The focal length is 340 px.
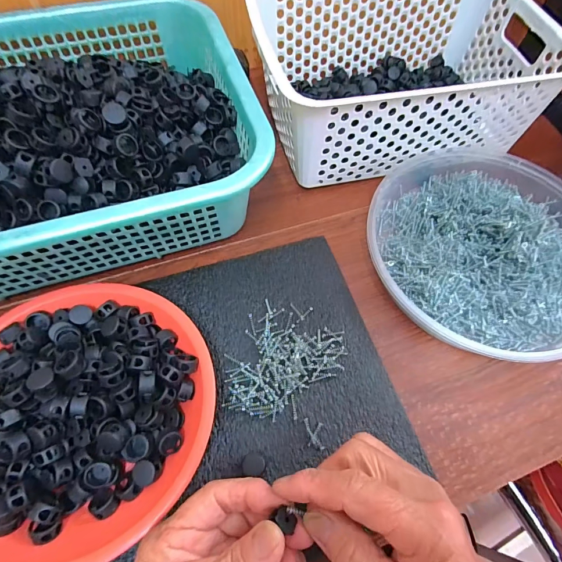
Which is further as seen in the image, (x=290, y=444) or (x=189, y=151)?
(x=189, y=151)

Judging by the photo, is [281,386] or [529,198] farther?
[529,198]

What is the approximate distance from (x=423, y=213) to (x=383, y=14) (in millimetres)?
264

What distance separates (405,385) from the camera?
0.951 feet

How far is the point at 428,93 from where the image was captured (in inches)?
12.02

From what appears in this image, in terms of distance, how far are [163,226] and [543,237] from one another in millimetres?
347

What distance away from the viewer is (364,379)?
10.97 inches

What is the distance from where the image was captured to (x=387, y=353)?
30.2 centimetres

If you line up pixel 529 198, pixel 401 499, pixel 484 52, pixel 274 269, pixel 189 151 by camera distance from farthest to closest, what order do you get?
pixel 484 52 → pixel 529 198 → pixel 274 269 → pixel 189 151 → pixel 401 499

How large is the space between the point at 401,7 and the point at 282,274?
1.198ft

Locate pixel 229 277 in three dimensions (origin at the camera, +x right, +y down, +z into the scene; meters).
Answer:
(-0.047, -0.002, 0.328)

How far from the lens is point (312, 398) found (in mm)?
271

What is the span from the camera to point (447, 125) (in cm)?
34.2

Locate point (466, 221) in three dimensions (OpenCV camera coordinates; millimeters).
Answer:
(186, -58, 334)

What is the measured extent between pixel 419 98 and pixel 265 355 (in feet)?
0.864

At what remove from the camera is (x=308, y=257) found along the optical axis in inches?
13.33

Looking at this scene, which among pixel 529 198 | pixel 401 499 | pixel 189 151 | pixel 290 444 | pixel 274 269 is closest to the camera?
pixel 401 499

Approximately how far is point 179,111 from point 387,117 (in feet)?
0.616

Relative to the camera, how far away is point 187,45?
1.365 feet

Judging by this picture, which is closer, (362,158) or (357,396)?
(357,396)

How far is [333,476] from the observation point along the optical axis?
0.561 feet

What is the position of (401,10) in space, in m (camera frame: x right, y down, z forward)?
(0.148, -0.325, 0.427)

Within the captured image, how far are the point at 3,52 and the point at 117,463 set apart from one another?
0.431 metres
